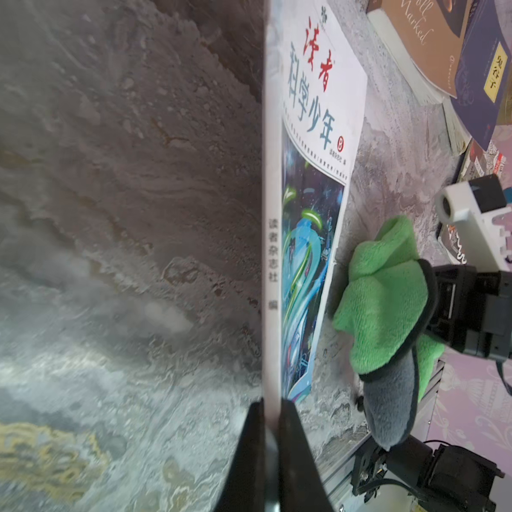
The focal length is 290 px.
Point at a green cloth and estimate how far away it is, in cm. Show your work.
Location: (381, 306)
Edge pixels: (361, 373), (406, 217)
Size in pixels = sqrt((406 - 361)**2 + (373 - 217)**2) = 162 px
True size ~ 13.8 cm
Depth = focal length * true size / size in pixels = 290 * 13.8 / 162 = 24.7 cm
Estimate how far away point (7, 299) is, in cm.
11.5
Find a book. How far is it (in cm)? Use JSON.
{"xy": [420, 27], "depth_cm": 26.6}
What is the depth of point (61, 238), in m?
0.123
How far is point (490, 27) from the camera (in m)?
0.412
